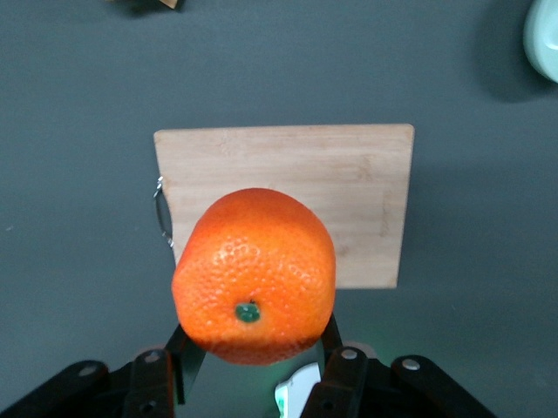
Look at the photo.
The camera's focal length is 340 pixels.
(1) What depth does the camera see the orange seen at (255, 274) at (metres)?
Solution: 0.117 m
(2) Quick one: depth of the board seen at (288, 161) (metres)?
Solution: 0.439 m
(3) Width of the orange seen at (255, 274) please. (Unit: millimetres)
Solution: 62 mm
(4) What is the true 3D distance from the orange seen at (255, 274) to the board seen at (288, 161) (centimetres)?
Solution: 33.4 cm
